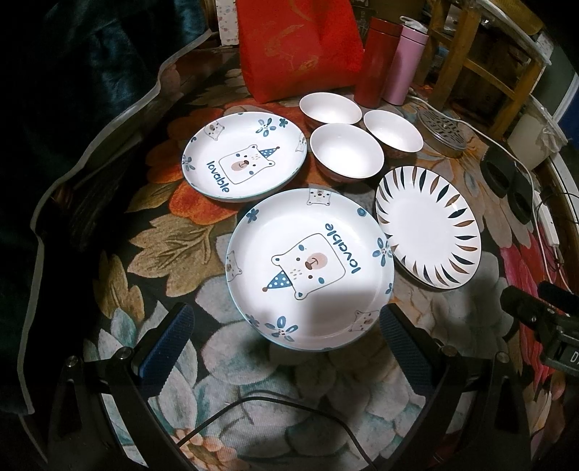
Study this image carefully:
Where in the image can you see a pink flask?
(405, 65)

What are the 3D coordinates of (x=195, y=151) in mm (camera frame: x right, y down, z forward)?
(-146, -140, 309)

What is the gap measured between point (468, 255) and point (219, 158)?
41.7 centimetres

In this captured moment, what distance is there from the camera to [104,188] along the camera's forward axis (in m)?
0.30

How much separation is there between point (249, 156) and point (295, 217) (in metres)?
0.13

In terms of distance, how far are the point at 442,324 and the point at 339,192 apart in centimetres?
24.1

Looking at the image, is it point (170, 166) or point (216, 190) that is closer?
point (216, 190)

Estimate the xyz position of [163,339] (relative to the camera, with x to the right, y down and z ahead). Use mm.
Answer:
(-51, 39, 73)

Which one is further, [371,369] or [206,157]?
[206,157]

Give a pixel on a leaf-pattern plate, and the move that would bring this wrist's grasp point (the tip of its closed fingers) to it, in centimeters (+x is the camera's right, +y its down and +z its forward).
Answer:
(429, 226), offset (21.5, -5.7, 16.1)

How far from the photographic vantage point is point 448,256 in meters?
0.27

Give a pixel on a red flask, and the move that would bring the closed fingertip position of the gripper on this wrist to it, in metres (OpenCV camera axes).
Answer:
(376, 62), offset (0.177, -0.393, 0.181)

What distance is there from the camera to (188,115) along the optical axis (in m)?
0.39

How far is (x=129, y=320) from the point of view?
8.85 inches

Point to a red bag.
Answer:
(300, 47)

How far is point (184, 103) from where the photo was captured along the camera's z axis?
1.330ft

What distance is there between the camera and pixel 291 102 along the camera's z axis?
0.41 meters

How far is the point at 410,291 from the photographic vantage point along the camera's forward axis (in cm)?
25.6

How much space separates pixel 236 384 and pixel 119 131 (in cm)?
47.8

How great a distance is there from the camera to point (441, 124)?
370 mm

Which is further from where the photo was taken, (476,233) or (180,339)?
(476,233)
